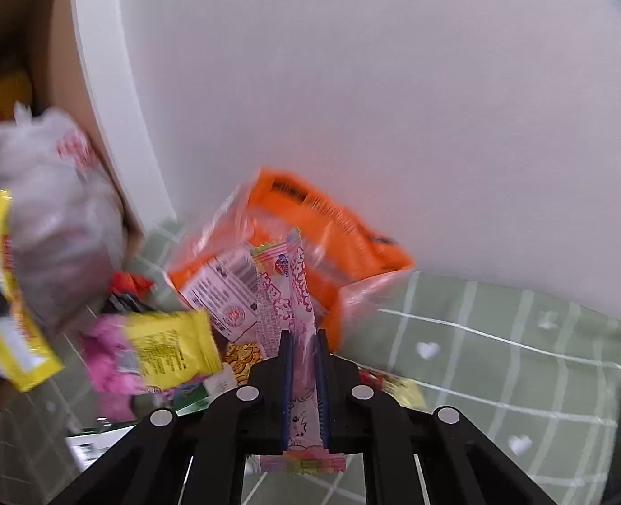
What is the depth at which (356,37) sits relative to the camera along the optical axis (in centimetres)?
13.2

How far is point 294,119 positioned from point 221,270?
122 millimetres

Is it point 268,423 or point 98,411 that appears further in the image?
point 98,411

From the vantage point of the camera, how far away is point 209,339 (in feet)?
0.529

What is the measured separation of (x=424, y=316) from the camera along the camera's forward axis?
195 millimetres

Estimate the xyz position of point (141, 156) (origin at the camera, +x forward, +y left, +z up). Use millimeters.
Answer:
(288, 207, 122)

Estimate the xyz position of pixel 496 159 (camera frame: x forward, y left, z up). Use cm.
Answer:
(13.9, -11.5, 6.0)

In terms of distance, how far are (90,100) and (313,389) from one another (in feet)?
1.129

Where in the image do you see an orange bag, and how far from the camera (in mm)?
[323, 237], 184 mm

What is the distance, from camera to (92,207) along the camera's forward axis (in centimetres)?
23.2

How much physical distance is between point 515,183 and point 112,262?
1.292 feet

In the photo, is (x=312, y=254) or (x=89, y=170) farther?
(x=89, y=170)

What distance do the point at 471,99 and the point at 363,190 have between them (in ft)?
0.351

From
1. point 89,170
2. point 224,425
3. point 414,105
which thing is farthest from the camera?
point 89,170

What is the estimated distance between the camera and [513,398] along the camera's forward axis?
0.135 metres

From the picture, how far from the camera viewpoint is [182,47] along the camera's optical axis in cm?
18.1

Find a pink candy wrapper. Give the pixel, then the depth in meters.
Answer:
[287, 301], 0.125 meters

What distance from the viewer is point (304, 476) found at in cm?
14.8

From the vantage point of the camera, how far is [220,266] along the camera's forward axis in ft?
0.569
